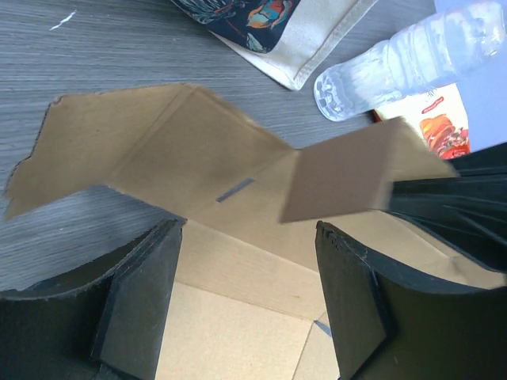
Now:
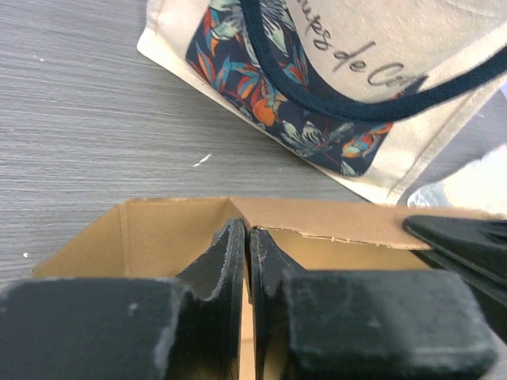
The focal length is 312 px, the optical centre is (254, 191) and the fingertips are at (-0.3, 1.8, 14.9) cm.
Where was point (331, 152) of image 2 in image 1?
[234, 20]
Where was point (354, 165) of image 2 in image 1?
[261, 38]
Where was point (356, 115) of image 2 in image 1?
out of view
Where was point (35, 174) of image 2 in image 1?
out of view
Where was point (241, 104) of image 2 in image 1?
out of view
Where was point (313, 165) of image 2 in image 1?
[215, 35]
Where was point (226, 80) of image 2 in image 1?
out of view
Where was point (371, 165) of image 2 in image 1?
[279, 40]
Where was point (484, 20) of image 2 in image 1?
out of view
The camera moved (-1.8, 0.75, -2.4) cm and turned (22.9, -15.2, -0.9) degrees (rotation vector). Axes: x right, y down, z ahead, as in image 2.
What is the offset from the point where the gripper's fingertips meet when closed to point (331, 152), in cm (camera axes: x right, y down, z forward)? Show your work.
Same point in image 1: (234, 20)
Lens distortion: small, but the shift is too small to rely on once the turn is undone
Depth by eye: about 31.0 cm
Right of the camera = (x - centre x) * depth / focal length = (331 - 254) * 31.0 / 312 = 7.7 cm
Down from the camera = (y - centre y) * depth / focal length = (152 - 191) * 31.0 / 312 = -3.9 cm
Offset = (right, down, depth) - fingertips = (7.7, -3.9, 31.0) - (-0.3, 1.8, 14.9) = (8.0, -5.7, 16.1) cm
Would closing now pinch that exact spot? no
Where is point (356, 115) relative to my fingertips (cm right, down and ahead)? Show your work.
Same point in image 1: out of view, so can't triangulate
Depth by eye: about 20.8 cm
Right of the camera = (x - centre x) * depth / focal length = (356 - 254) * 20.8 / 312 = 6.8 cm
Down from the camera = (y - centre y) * depth / focal length = (115 - 191) * 20.8 / 312 = -5.1 cm
Offset = (right, down, depth) - fingertips = (6.8, -5.1, 20.8) - (-0.3, 1.8, 14.9) = (7.1, -6.9, 5.9) cm
Would closing now pinch that exact spot? no
